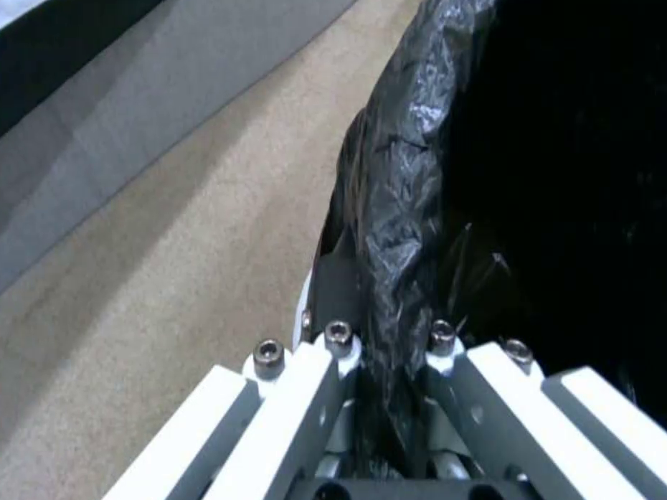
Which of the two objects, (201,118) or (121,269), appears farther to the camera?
(201,118)

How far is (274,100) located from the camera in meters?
0.660

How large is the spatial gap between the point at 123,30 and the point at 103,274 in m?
0.246

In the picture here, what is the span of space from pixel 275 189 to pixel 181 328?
0.214 meters

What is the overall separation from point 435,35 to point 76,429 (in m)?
0.496

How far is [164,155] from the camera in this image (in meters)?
0.584

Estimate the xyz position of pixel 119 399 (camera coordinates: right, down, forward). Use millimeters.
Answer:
(-261, 137, 425)

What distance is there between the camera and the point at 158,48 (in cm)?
48.5

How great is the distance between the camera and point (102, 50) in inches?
15.95

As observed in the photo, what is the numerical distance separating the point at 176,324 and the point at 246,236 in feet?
0.444

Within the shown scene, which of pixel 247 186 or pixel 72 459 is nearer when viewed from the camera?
pixel 72 459

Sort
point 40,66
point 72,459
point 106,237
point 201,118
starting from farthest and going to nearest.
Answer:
1. point 201,118
2. point 106,237
3. point 72,459
4. point 40,66

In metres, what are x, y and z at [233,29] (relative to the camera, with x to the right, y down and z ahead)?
(-0.164, -0.272, 0.576)

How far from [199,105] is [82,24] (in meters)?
0.231

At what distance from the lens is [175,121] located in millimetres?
568

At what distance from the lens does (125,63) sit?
0.457 m

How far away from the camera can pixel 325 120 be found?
0.645 meters

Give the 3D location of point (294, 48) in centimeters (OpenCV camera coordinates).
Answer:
(-7.8, -30.4, 70.7)

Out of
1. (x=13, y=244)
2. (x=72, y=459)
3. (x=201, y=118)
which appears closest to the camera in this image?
(x=72, y=459)

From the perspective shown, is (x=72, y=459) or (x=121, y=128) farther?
(x=121, y=128)

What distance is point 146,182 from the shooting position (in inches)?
22.11

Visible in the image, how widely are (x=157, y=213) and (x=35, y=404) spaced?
23.5 centimetres

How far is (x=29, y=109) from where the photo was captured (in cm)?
36.7
